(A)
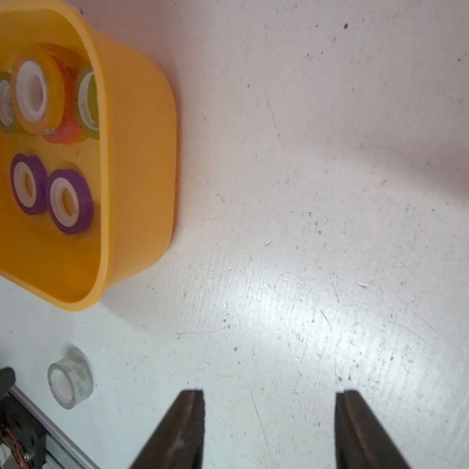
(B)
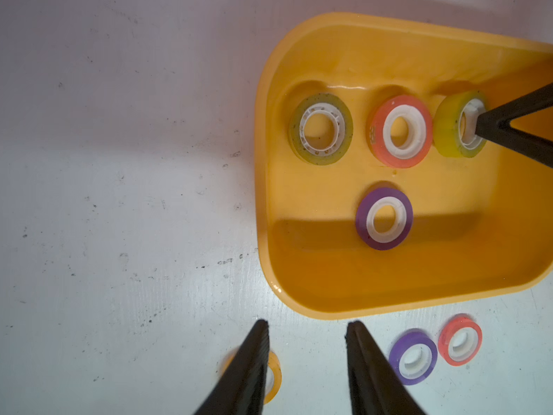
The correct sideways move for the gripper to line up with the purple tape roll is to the right.
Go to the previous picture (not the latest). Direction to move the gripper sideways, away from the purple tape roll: right.
